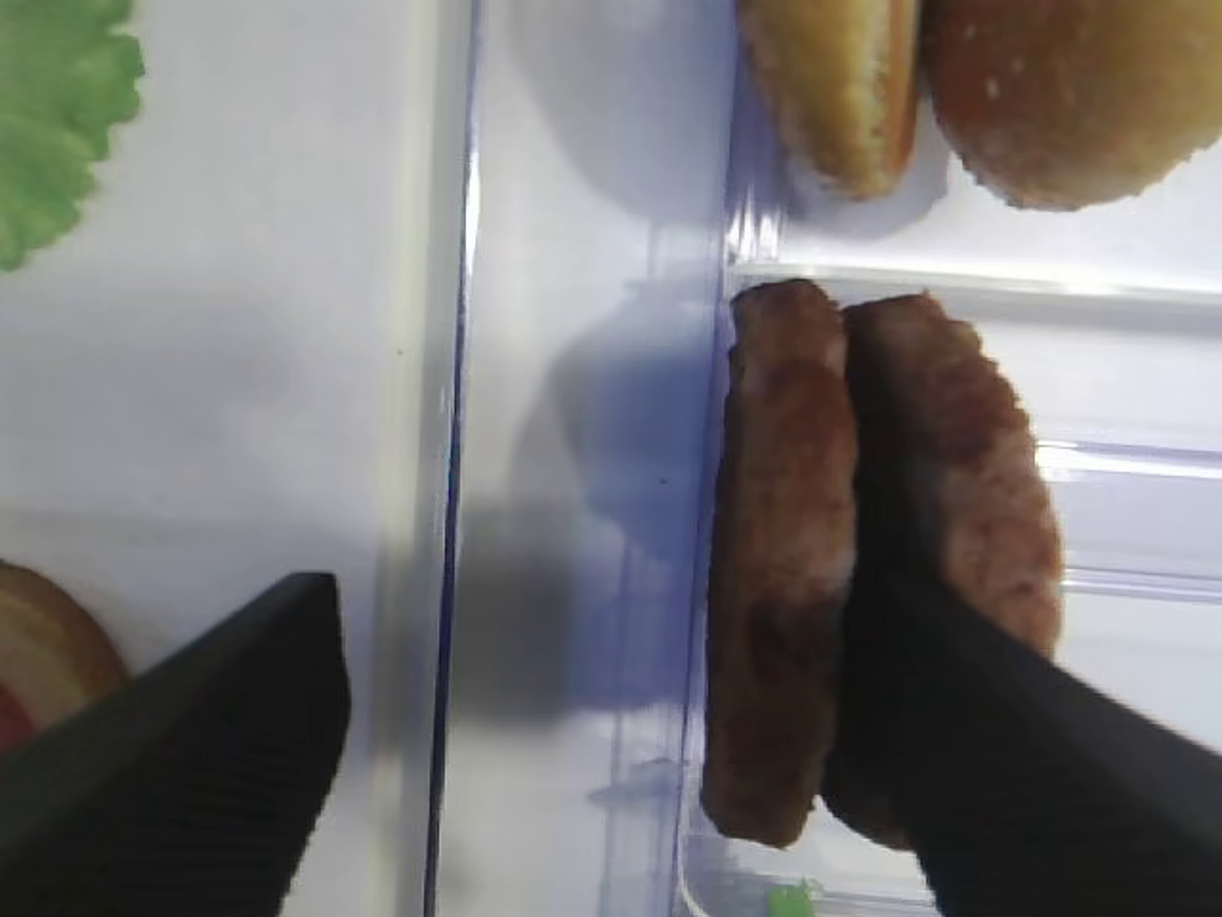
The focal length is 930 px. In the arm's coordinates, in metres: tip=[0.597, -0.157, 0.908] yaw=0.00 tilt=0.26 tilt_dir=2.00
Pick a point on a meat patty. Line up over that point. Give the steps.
Meat patty: pixel (783, 524)
Where the gripper would land: (656, 480)
Gap right in the image ≈ 0.021 m
Gap up in the image ≈ 0.013 m (as if seen from straight overhead; perspective puts the point's pixel below the landing spot)
Image right, in the arm's axes = (cos(yaw), sin(yaw)) = (cos(0.00), sin(0.00)) = (1.000, 0.000)
Image up, in the arm's axes = (-sin(yaw), cos(yaw)) = (0.000, 1.000)
Move = gap right * image right + gap up * image up = 0.021 * (1.000, 0.000) + 0.013 * (0.000, 1.000) = (0.021, 0.013) m
New position = tip + move = (0.597, -0.157) + (0.021, 0.013) = (0.618, -0.144) m
Length of the move = sqrt(0.021^2 + 0.013^2) = 0.025 m
Lined up already (within 0.02 m)? 0.025 >= 0.02, so no
